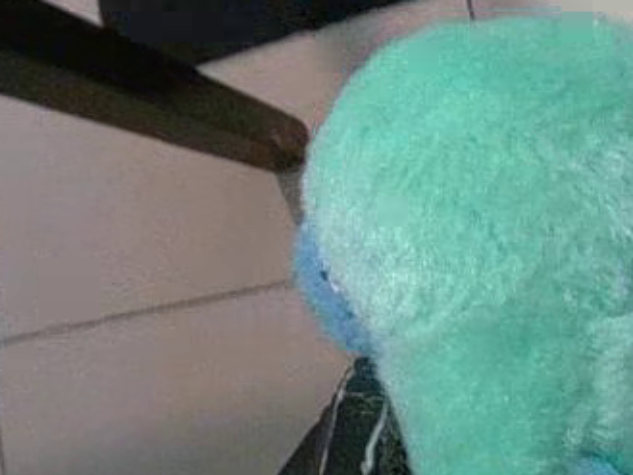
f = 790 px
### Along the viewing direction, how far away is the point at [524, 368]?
6.6 centimeters

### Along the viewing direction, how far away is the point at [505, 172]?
7.0 centimeters

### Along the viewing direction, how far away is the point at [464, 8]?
68.0 centimeters

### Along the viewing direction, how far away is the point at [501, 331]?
6.7 centimeters

